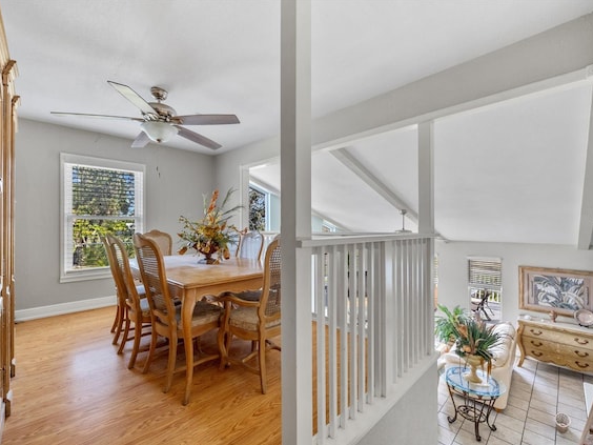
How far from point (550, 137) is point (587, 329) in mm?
3856

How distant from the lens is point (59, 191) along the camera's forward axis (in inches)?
145

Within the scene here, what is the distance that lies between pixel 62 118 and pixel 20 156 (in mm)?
674

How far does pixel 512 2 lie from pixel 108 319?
466 cm

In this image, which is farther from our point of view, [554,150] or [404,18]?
[554,150]

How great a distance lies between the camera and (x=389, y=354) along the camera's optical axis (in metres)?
1.77

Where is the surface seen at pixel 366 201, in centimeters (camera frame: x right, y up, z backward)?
(122, 37, -512)

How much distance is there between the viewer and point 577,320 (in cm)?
479

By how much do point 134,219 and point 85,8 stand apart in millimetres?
3118

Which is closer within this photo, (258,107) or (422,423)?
(422,423)

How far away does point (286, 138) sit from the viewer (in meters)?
1.17

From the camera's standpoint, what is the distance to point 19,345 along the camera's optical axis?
271cm

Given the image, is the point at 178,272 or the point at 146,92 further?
the point at 146,92

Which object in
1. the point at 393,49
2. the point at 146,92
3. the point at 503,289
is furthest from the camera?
the point at 503,289

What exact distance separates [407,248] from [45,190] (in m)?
4.24

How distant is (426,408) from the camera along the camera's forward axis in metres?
2.20

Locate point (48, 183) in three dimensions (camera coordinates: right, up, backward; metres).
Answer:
(-3.10, 0.49, -3.62)

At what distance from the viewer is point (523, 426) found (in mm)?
3511

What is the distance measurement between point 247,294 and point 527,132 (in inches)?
118

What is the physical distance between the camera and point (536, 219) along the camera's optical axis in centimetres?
420

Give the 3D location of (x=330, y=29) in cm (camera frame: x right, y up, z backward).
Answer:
(22, 124, -187)

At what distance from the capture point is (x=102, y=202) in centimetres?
404

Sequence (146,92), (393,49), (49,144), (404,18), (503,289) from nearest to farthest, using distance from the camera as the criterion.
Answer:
1. (404,18)
2. (393,49)
3. (146,92)
4. (49,144)
5. (503,289)
